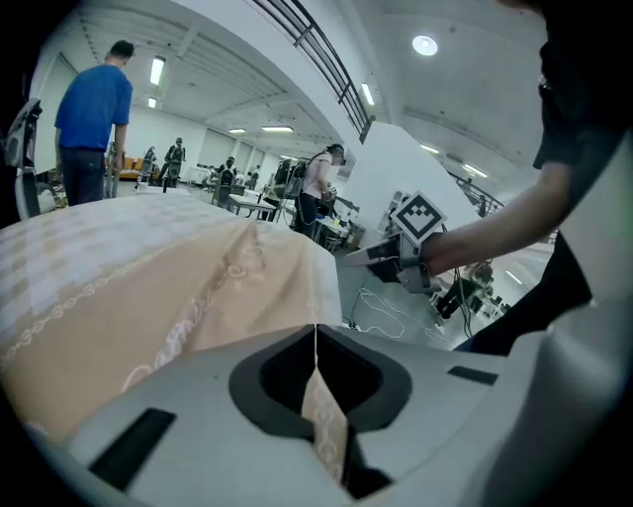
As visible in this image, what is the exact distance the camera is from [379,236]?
363.9cm

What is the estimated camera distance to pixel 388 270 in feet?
0.847

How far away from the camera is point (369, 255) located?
26.1cm

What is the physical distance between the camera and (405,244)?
211 mm

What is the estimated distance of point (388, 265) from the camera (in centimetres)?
25.3
